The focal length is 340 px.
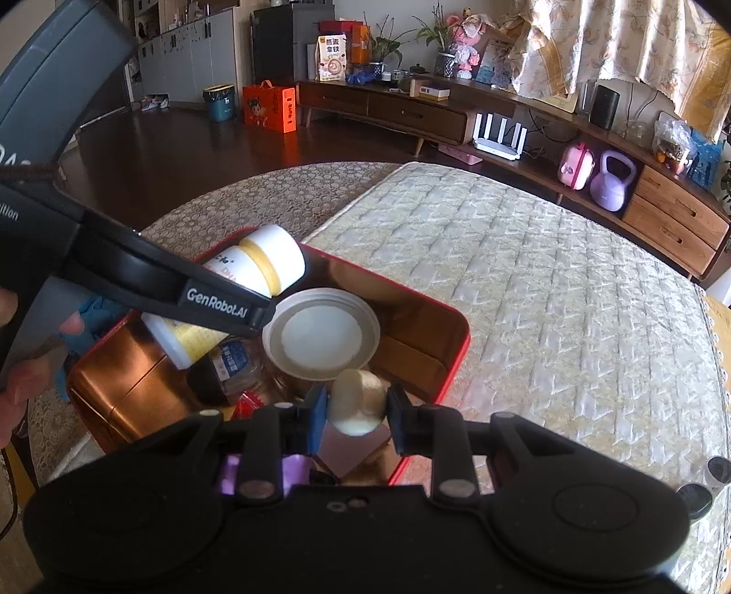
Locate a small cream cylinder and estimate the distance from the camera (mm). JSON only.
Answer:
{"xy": [359, 401], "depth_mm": 126}

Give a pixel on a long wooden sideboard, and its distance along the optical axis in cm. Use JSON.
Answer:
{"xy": [411, 110], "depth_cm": 148.7}

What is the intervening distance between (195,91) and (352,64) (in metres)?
1.77

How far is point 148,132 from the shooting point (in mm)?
2319

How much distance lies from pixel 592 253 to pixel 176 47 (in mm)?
3832

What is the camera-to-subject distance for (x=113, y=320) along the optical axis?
0.730 ft

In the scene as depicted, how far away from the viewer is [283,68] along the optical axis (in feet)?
5.83

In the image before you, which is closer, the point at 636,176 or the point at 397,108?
the point at 636,176

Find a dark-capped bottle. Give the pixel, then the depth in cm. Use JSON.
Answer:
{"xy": [223, 372], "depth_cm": 20.0}

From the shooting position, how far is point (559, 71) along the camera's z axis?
1.06 m

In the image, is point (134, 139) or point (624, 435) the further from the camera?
point (134, 139)

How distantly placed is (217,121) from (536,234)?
2.71 metres

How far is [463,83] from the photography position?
1326 mm

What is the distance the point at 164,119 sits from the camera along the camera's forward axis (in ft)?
8.40

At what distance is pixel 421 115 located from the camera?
147.5 centimetres

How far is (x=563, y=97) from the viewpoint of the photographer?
1.15 meters

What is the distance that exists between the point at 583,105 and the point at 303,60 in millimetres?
1659

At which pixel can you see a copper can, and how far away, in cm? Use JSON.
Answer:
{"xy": [123, 393], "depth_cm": 19.3}

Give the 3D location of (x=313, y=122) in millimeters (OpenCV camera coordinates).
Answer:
(-304, -1282, 2045)

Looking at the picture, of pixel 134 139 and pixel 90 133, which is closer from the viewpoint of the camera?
pixel 134 139

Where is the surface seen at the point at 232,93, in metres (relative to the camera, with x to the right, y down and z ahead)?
(-0.975, -1.691, 2.119)

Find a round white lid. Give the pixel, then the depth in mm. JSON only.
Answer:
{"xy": [321, 337], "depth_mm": 218}
